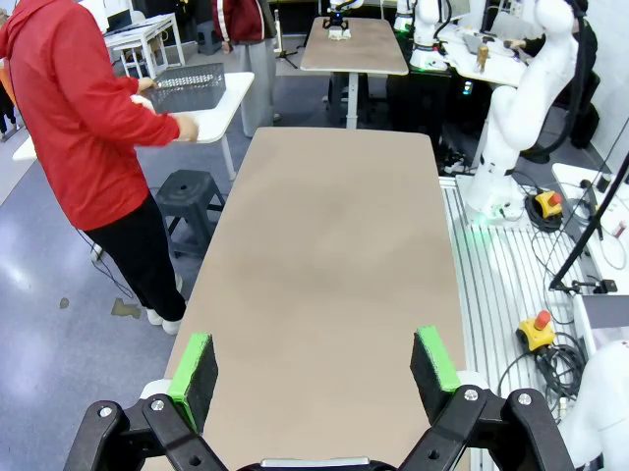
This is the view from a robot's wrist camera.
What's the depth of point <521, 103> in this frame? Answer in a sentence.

It's about 75.0 centimetres away.

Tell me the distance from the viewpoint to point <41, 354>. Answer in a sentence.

Point <41, 354> sits about 152.6 centimetres away.

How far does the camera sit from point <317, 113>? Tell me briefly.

Approximately 296.8 centimetres.

